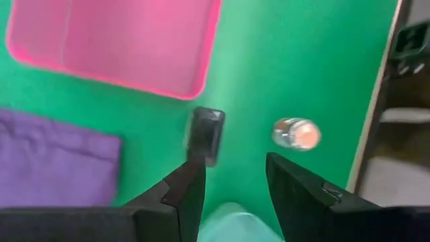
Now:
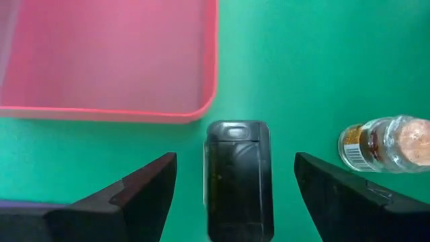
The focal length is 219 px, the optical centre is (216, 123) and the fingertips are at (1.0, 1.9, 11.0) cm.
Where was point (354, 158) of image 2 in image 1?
[278, 138]
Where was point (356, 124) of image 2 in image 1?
[285, 117]
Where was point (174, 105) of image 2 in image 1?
[172, 87]
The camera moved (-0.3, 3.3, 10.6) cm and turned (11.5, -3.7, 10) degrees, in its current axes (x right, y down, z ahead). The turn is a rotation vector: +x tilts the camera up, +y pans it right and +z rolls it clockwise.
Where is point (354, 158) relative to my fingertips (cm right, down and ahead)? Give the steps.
In image 1: (278, 138)
Lens distortion: small
Corrected for the turn = (278, 138) rotated by (-11.5, 3.7, -10) degrees = (301, 171)
Shift in x = 301 - 354 = -53 px
Pixels from centre = 301 - 216 = 85 px
Depth = (focal length * move right - pixels from centre * move ahead) / shift = (219 * (-0.3) - 85 * 10.6) / (-53) = (-65.7 - 901) / (-53) = -966.7 / (-53) = 18.2 cm
Right of the camera ~ 11.6 cm
Down from the camera ~ 3.0 cm
From the fingertips = (right, down, depth) - fingertips = (11.6, 3.0, 18.2) - (1.0, 1.9, 11.0) = (10.6, 1.1, 7.2) cm
If I closed now, would that point be between the fingertips? no
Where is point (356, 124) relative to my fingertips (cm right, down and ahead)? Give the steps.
In image 1: (285, 117)
Lens distortion: small
Corrected for the turn = (285, 117) rotated by (-11.5, 3.7, -10) degrees = (303, 148)
Shift in x = 303 - 356 = -53 px
Pixels from centre = 303 - 216 = 87 px
Depth = (focal length * move right - pixels from centre * move ahead) / shift = (219 * (-0.3) - 87 * 10.6) / (-53) = (-65.7 - 922.2) / (-53) = -987.9 / (-53) = 18.6 cm
Right of the camera = (x - centre x) * depth / focal length = (356 - 216) * 18.6 / 219 = 11.9 cm
Down from the camera = (y - centre y) * depth / focal length = (124 - 123) * 18.6 / 219 = 0.1 cm
From the fingertips = (right, down, depth) - fingertips = (11.9, 0.1, 18.6) - (1.0, 1.9, 11.0) = (10.9, -1.8, 7.6) cm
If I closed now, would that point be between the fingertips? no
